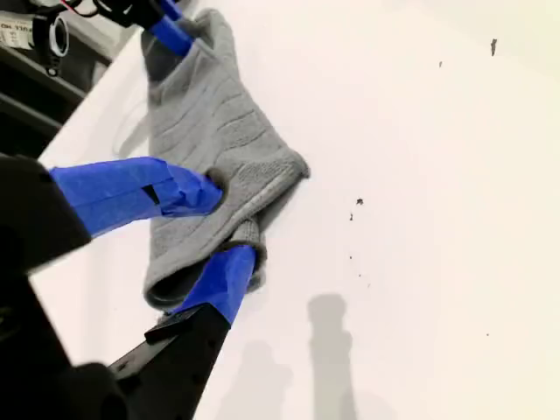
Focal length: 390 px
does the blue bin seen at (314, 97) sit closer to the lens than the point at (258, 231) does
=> I don't see a blue bin.
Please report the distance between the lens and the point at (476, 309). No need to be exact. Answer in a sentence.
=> The z-distance from the camera to the point at (476, 309) is 15 cm.
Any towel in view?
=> yes
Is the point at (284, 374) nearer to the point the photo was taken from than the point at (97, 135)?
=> yes
